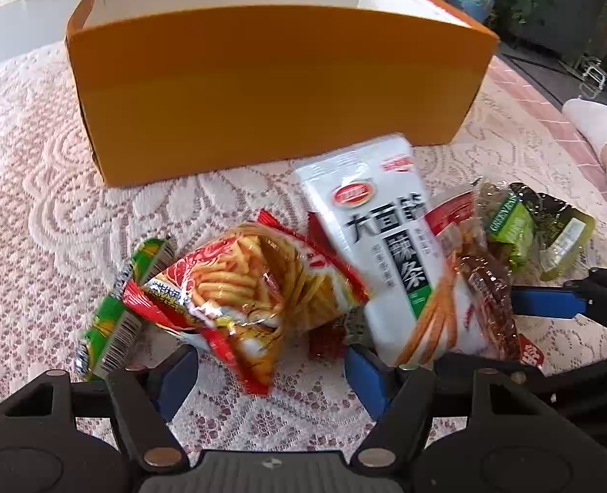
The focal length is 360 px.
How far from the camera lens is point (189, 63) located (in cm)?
16.7

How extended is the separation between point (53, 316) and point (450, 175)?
30.1 cm

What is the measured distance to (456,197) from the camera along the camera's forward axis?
0.180 m

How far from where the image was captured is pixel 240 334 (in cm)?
13.1

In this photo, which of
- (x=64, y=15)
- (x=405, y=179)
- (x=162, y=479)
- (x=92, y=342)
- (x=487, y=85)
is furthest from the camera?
(x=64, y=15)

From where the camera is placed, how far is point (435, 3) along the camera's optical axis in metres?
0.264

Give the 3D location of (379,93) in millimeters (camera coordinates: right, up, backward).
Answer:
(54, 105, -231)

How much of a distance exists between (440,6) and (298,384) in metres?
0.327

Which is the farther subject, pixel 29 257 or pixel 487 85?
pixel 487 85

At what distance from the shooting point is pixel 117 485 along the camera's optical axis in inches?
1.83

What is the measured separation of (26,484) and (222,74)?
0.197m

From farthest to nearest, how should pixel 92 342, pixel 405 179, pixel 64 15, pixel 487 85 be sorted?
pixel 64 15 → pixel 487 85 → pixel 405 179 → pixel 92 342

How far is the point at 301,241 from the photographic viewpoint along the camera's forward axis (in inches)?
6.17

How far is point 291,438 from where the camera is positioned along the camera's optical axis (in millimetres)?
150

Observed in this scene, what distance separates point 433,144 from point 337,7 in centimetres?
16.9

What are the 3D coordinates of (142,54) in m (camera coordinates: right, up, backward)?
(-0.079, 0.098, -0.151)

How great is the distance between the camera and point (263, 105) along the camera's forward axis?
209 millimetres

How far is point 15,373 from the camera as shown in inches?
5.46

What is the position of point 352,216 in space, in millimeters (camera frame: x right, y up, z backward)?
(23, 14, -172)

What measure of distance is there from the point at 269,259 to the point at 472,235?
0.354 feet

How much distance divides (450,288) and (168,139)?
0.587 ft

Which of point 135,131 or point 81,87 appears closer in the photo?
point 81,87

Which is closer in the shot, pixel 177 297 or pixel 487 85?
pixel 177 297
